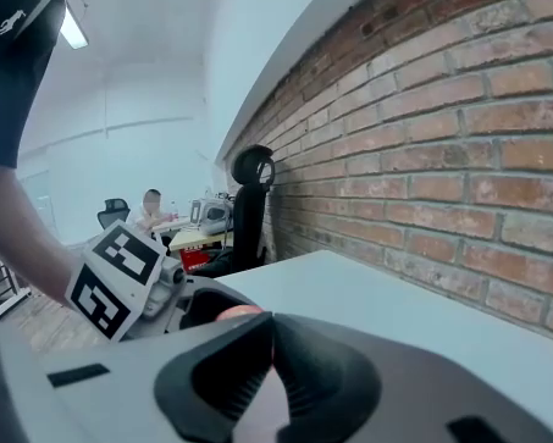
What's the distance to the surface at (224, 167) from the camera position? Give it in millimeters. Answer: 2246 millimeters
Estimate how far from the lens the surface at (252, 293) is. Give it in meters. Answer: 0.42 meters
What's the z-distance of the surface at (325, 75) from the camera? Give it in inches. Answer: 19 inches
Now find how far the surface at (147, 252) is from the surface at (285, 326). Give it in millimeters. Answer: 144 millimeters
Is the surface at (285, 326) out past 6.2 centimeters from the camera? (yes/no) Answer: yes
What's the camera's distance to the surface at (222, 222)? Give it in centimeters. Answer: 110 centimeters
